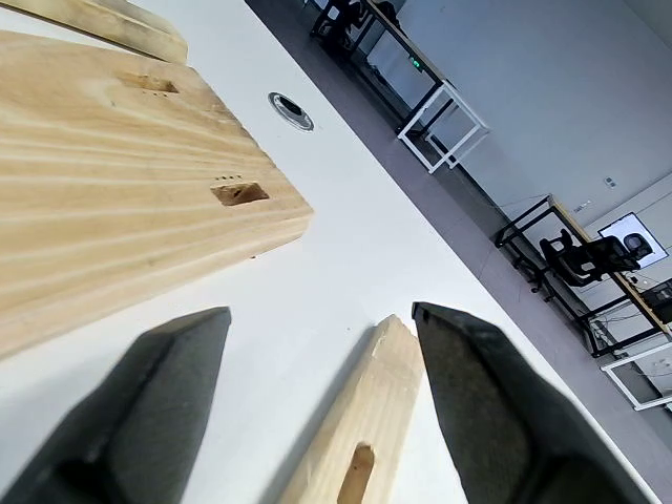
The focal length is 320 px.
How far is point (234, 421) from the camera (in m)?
0.137
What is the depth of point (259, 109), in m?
0.322
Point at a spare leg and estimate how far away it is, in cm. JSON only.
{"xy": [351, 452], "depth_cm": 13.8}
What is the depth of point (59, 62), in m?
0.154
